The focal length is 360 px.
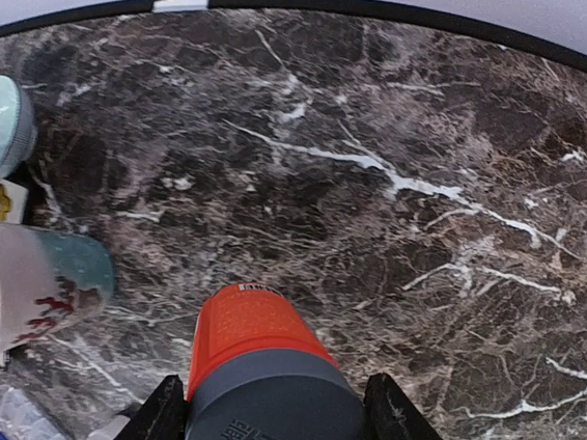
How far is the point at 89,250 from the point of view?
0.256m

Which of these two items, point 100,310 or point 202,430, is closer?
point 202,430

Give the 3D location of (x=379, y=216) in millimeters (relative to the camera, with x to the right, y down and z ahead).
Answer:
(65, -3, 264)

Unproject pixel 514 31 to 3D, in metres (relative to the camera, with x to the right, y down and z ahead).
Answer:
(0.218, -0.180, 0.267)

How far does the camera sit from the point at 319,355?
0.314 feet

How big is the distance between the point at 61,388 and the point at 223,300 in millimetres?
278

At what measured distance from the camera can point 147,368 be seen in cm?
27.4

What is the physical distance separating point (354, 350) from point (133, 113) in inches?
10.85

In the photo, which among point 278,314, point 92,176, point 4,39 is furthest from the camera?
point 4,39

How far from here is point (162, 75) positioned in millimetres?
288

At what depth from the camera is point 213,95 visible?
11.11 inches

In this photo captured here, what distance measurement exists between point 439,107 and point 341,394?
251 mm

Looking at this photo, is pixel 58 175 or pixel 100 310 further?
pixel 58 175

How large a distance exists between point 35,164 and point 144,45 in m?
0.167

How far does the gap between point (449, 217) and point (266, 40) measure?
211 mm

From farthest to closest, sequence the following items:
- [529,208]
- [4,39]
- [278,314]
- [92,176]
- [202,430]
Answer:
[4,39] → [92,176] → [529,208] → [278,314] → [202,430]

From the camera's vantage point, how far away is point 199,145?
0.281m

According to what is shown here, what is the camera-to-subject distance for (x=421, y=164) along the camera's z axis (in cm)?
26.3

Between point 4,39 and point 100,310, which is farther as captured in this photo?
point 4,39

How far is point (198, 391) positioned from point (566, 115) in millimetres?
352

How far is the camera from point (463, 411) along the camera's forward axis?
0.246m

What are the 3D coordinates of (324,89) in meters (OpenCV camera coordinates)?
(0.025, -0.105, 0.274)

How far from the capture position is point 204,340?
118 mm
